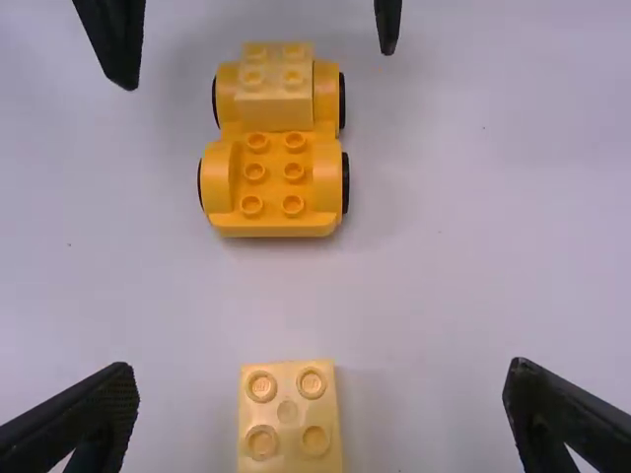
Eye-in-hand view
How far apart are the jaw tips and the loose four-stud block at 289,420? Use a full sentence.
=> Measured from the fingertips, the loose four-stud block at 289,420 is 3.4 cm away.
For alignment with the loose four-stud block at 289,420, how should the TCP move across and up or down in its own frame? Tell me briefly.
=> It's 0.9 cm to the left and 3.0 cm down.
